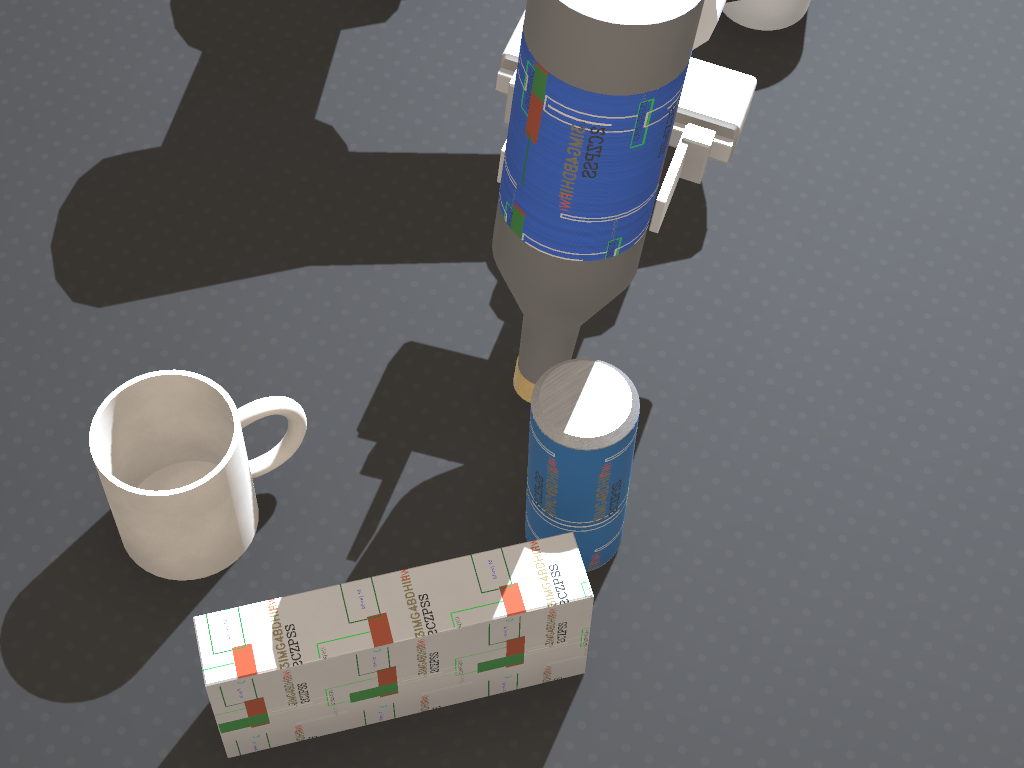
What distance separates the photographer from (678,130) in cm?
88.8

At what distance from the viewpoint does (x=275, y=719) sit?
0.848 metres

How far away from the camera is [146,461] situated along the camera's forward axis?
94.7 cm

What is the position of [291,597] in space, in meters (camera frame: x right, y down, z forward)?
(-0.105, 0.102, 0.824)

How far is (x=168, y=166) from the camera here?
3.577 ft

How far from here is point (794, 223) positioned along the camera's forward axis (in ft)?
3.518

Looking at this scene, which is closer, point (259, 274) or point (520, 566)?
point (520, 566)

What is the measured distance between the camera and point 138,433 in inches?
36.37

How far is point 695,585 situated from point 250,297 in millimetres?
319

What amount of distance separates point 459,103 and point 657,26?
0.417m

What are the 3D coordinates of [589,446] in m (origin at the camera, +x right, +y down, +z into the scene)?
(0.037, 0.030, 0.824)

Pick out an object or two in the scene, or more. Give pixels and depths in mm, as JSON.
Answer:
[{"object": "box", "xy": [396, 643], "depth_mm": 814}, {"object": "can", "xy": [581, 456], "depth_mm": 830}]

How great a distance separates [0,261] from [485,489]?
13.15 inches

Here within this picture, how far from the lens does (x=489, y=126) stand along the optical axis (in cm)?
111.3

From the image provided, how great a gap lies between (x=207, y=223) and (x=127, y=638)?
0.922 ft

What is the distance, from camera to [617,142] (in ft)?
2.530

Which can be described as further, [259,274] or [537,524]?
[259,274]
